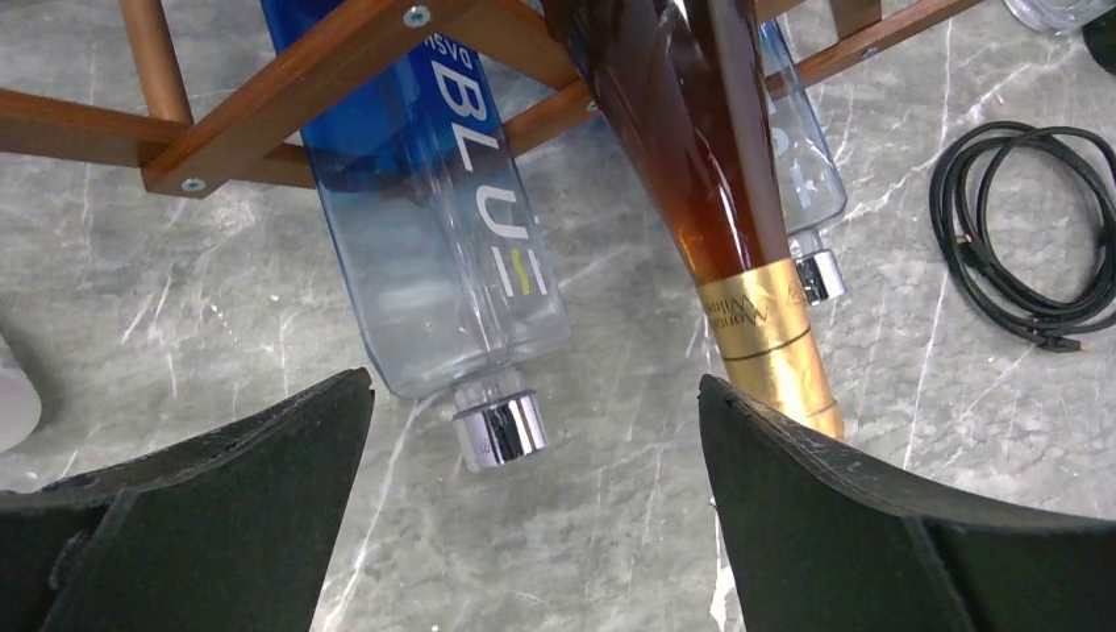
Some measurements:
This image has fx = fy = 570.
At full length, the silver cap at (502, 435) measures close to 3 cm.
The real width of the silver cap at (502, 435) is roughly 2 cm.
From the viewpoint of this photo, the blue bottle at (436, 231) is 19 cm away.
